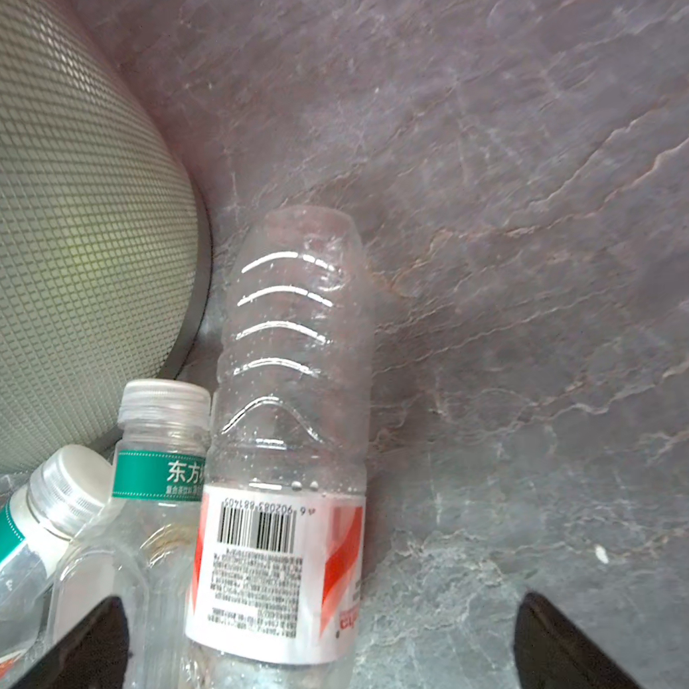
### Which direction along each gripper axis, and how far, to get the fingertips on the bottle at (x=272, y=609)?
Left by 1.3 centimetres; down by 4.8 centimetres; forward by 3.9 centimetres.

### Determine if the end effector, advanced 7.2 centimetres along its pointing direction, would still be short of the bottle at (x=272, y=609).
Nope.

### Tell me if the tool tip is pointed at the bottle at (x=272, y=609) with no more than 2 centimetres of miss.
Nope.

